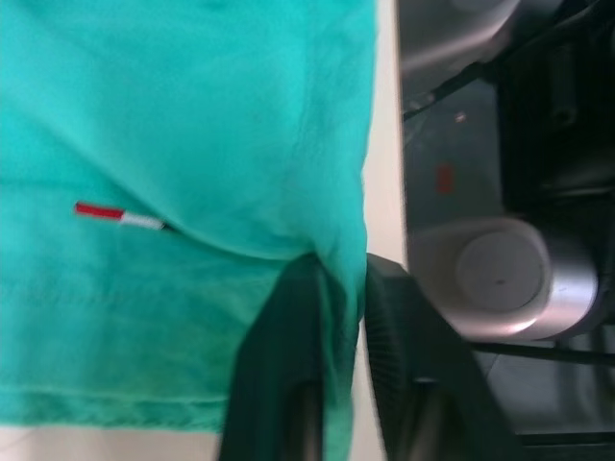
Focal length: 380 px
what depth is the cloth located at (332,259) at
A rough figure will do.
approx. 8 centimeters
Which one is deeper in the image, the surface at (326,272) or the surface at (275,17)?
the surface at (275,17)
the surface at (481,225) or the surface at (265,43) nearer to camera
the surface at (265,43)
distance camera the surface at (59,405)
A rough figure will do.
approx. 10 centimeters
What's the distance from my viewpoint to the surface at (340,224)? A rough figure will do.
approx. 8 centimeters
Distance of the surface at (126,298) from the lens? A rough figure will do.
approx. 10 centimeters
